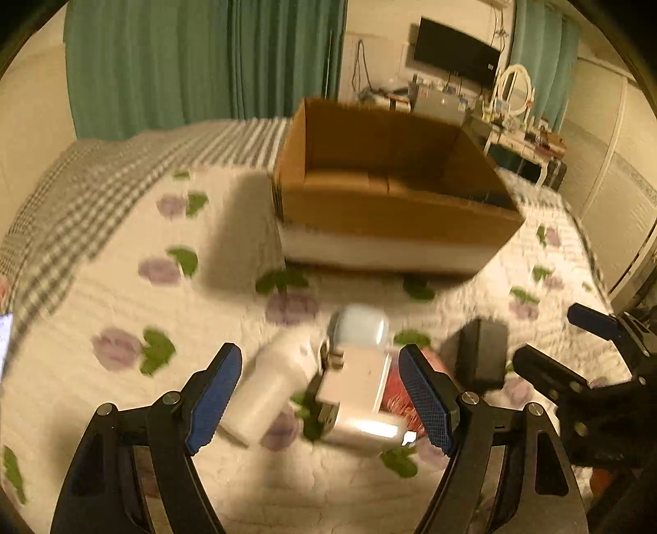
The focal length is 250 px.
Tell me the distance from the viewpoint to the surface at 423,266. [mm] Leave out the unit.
224

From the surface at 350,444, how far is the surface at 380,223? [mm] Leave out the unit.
164

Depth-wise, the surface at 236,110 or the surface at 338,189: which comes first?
surface at 338,189

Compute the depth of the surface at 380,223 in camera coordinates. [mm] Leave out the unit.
181

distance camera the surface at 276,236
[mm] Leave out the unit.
280

